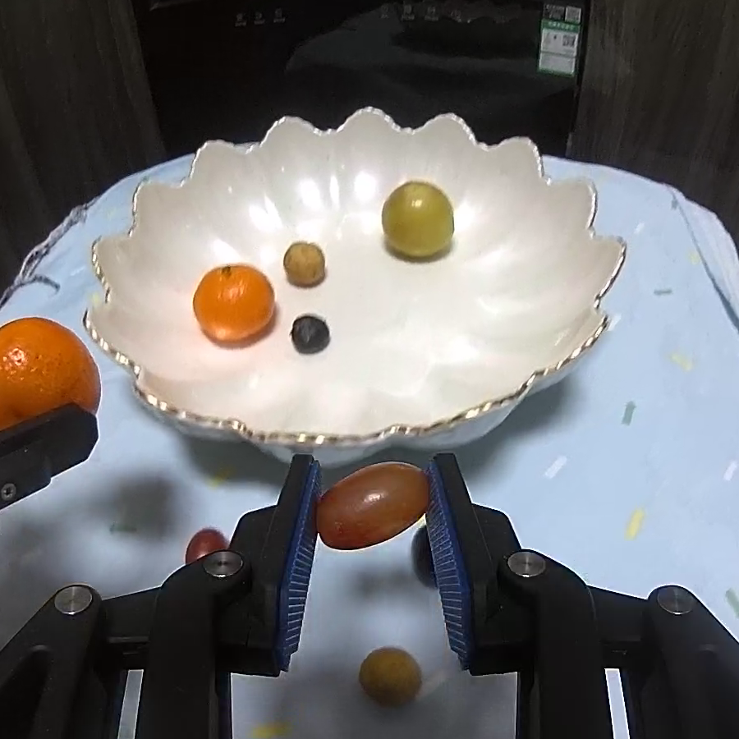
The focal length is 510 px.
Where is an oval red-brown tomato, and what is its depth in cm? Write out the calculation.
Location: (371, 503)
Edges: (355, 471), (389, 540)
Size in pixels = √((389 - 355)² + (540 - 471)²) = 77 px
True size ≈ 1.8 cm
Depth = focal length × true size / size in pixels = 510 × 1.8 / 77 = 11.9 cm
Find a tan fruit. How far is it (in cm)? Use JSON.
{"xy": [390, 676], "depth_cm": 14.5}
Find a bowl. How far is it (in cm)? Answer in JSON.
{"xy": [562, 276], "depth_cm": 26.2}
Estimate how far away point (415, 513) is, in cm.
11.1
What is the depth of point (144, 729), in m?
0.042
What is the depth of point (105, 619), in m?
0.065
